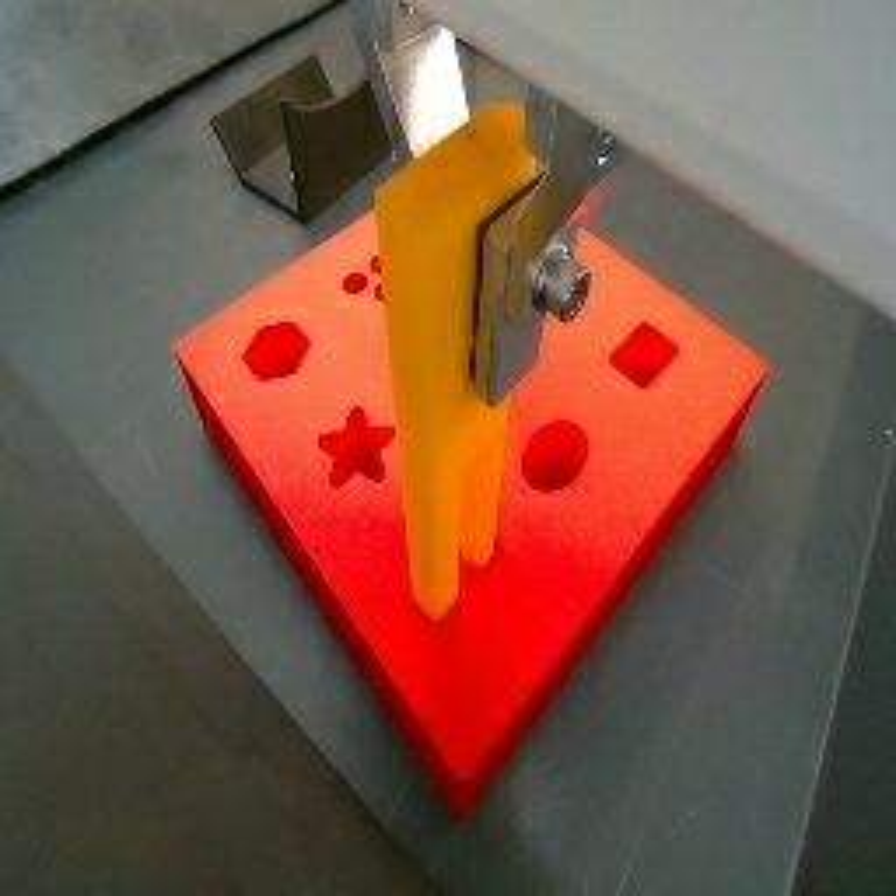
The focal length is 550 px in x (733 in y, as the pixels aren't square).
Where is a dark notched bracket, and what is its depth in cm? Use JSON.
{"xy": [292, 141], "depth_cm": 39.7}
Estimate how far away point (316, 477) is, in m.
0.252
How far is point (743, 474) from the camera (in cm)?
31.3
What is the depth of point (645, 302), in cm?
30.6
